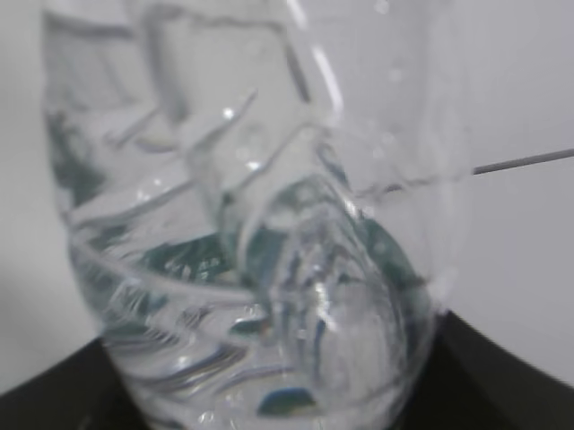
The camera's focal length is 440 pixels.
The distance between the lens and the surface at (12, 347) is 0.208 meters.
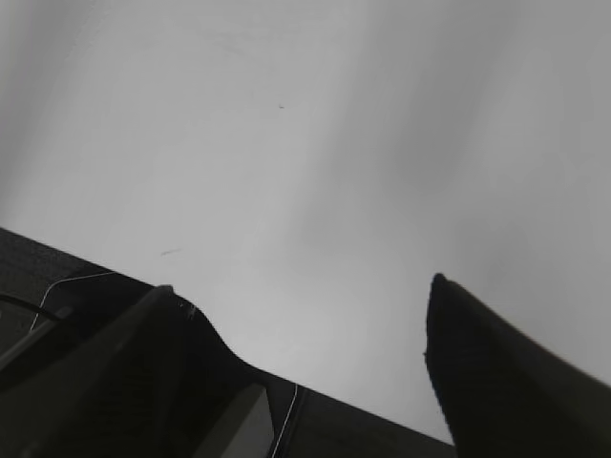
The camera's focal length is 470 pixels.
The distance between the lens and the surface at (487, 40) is 0.308 meters.
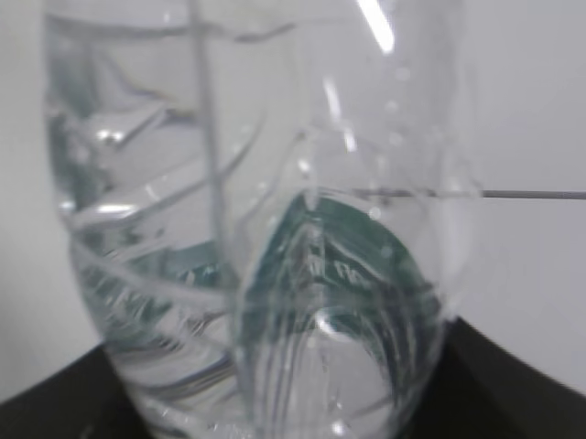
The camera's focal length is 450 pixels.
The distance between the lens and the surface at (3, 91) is 0.228 meters.
